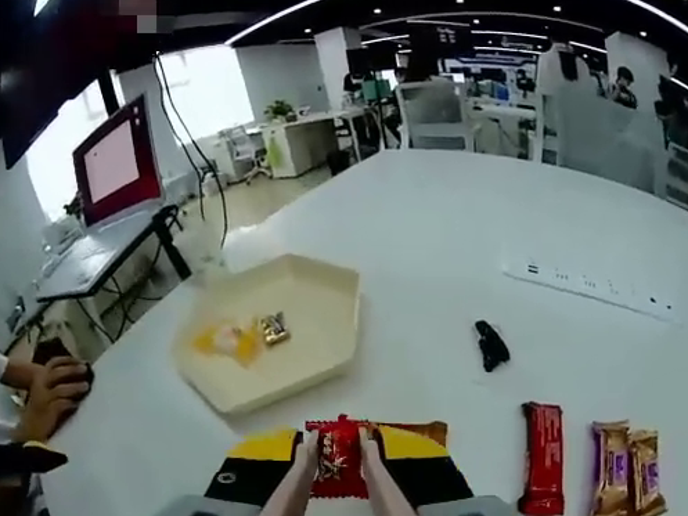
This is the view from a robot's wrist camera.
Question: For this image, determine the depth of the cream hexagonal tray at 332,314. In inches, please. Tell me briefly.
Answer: The camera sees the cream hexagonal tray at 332,314 at a depth of 12.0 inches.

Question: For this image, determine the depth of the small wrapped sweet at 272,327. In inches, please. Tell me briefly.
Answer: The camera sees the small wrapped sweet at 272,327 at a depth of 11.5 inches.

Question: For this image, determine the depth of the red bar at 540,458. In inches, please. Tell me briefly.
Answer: The camera sees the red bar at 540,458 at a depth of 5.1 inches.

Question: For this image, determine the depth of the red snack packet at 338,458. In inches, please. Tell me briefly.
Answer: The camera sees the red snack packet at 338,458 at a depth of 4.0 inches.

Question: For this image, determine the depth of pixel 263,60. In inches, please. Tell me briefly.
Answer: The camera sees pixel 263,60 at a depth of 180.6 inches.

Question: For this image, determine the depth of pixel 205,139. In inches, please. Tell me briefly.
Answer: The camera sees pixel 205,139 at a depth of 166.2 inches.

